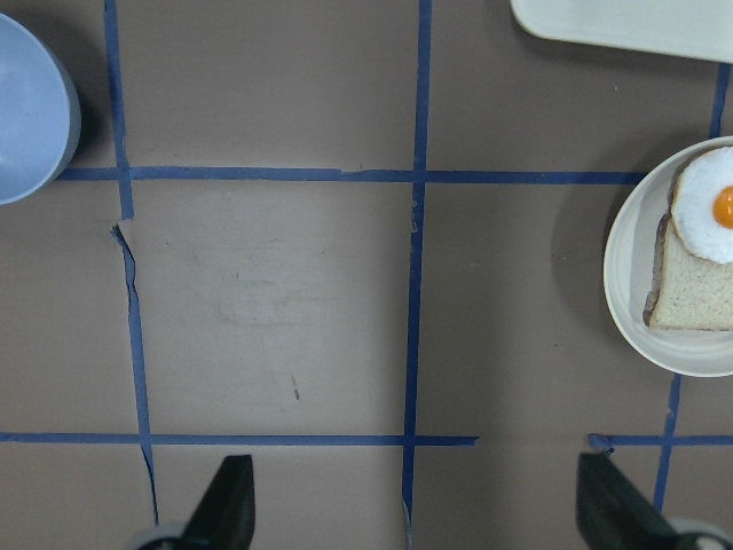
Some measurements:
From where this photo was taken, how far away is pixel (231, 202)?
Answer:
0.436 m
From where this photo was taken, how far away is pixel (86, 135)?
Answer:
0.421 m
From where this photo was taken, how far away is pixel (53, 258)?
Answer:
0.443 m
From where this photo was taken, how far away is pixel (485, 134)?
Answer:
0.428 m
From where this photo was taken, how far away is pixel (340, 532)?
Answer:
0.507 m
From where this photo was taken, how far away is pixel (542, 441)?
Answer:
0.489 m
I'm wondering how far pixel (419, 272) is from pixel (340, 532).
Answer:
0.263 m
